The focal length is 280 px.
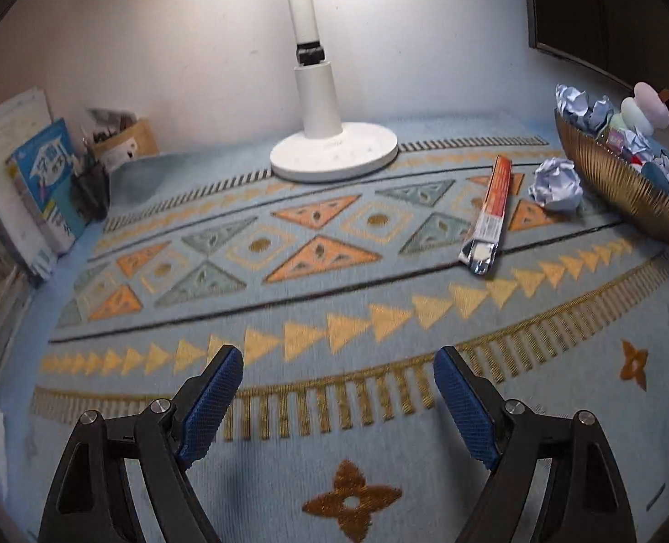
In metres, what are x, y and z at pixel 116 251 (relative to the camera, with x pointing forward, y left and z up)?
(0.271, 0.270, 0.026)

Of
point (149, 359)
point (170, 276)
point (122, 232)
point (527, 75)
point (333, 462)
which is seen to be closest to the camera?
point (333, 462)

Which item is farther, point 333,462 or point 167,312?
point 167,312

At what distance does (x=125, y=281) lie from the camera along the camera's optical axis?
228 mm

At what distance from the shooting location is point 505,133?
34.2 cm

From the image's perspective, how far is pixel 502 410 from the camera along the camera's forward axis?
66 millimetres

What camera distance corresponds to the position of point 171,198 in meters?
0.333

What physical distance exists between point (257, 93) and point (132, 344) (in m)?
0.370

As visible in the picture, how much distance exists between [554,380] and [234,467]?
0.180 m

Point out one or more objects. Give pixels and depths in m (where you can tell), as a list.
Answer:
- books [42,182]
- long orange packet [489,217]: 0.187 m
- crumpled paper ball [556,189]: 0.188 m
- gold basket [621,187]
- bench [384,447]: 0.113 m

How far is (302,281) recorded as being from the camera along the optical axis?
7.63 inches

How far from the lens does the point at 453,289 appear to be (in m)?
0.170

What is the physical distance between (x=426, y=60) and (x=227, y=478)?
529mm

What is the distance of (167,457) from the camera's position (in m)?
0.049

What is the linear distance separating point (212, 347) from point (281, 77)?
37.5 cm

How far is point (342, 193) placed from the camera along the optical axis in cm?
26.4

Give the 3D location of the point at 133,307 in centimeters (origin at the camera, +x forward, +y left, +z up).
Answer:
(20.1, 17.8, -3.2)

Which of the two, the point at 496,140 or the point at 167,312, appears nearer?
the point at 167,312
